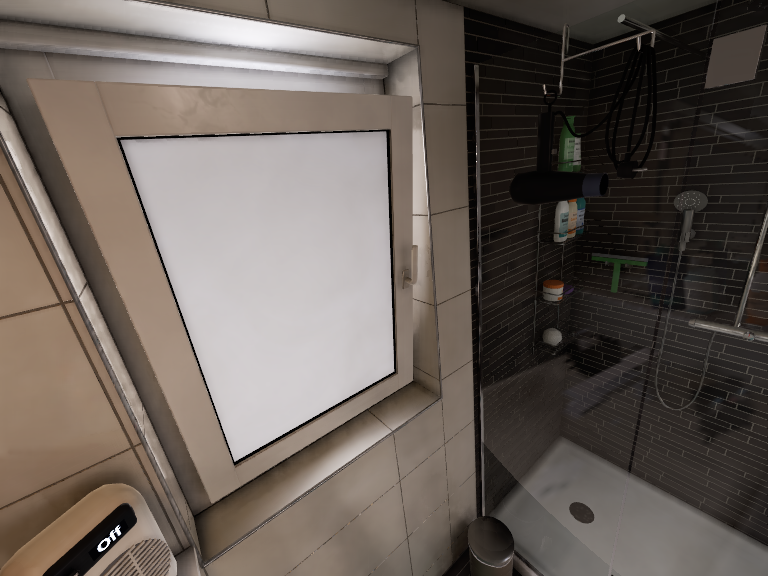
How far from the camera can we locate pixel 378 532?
112.8cm

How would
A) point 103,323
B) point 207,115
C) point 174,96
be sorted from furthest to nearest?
point 103,323 → point 207,115 → point 174,96

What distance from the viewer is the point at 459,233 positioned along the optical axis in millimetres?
1073

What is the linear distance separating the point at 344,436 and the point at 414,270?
1.988 ft

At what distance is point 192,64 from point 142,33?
9.1 cm

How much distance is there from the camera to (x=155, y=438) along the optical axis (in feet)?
2.441

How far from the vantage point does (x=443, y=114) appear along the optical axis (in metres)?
0.925

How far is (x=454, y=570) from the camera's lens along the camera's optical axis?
1494mm

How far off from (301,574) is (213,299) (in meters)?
0.867

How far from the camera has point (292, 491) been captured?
2.967 feet

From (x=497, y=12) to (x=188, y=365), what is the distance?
50.28 inches

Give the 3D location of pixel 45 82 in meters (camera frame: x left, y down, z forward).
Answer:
(0.473, -0.287, 0.447)

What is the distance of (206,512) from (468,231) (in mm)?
1142

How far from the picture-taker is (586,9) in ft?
3.320

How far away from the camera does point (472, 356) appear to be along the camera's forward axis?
1.273m

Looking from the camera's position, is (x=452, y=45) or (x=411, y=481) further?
(x=411, y=481)

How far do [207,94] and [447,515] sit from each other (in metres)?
1.682

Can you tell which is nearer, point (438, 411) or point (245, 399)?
point (245, 399)

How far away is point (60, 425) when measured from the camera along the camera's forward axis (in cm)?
54.2

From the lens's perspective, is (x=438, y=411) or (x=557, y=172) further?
(x=438, y=411)

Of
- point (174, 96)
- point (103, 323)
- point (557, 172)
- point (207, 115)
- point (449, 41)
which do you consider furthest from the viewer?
point (449, 41)

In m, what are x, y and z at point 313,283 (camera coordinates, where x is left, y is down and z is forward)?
(0.184, -0.012, 0.837)

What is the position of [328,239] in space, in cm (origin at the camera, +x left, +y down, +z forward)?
(14.3, -12.5, 82.4)
